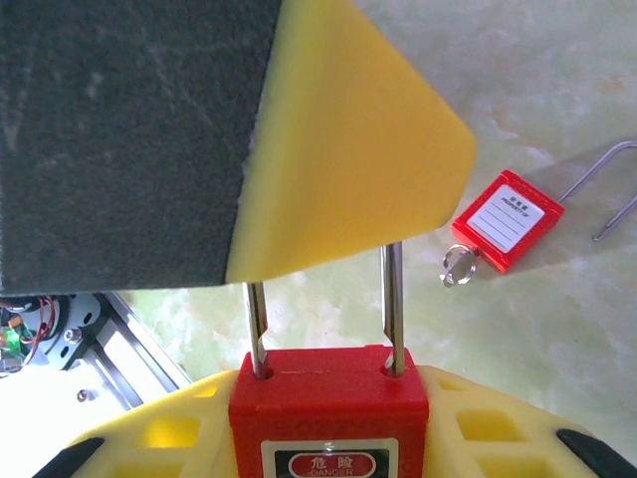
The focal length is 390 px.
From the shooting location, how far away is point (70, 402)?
32.2cm

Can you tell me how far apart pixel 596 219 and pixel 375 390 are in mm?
202

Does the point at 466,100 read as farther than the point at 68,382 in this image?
No

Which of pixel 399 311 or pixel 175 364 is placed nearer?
pixel 399 311

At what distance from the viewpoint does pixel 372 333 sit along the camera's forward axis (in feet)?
0.80

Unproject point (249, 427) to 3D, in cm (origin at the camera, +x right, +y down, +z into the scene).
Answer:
(-1.3, 3.4, 7.0)

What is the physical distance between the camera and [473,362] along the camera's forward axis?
217mm

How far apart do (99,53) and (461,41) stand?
0.948 ft

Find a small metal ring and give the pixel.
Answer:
(456,269)

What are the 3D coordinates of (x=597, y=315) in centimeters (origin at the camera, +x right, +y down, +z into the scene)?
(14.5, 4.0, 20.1)

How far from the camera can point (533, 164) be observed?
0.23 m

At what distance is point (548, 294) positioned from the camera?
212 millimetres

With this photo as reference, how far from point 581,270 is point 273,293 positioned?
189mm

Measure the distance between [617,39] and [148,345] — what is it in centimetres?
38.3

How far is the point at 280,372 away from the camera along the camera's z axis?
0.08 m

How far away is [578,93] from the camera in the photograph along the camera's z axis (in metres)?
0.23

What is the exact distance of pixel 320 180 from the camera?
45 mm

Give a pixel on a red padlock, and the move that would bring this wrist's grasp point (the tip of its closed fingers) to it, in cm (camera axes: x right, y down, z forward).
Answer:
[328, 413], offset (0.0, -0.5, -2.4)

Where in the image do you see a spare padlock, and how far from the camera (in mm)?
(508, 221), 210 mm

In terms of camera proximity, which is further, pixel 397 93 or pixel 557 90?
pixel 557 90
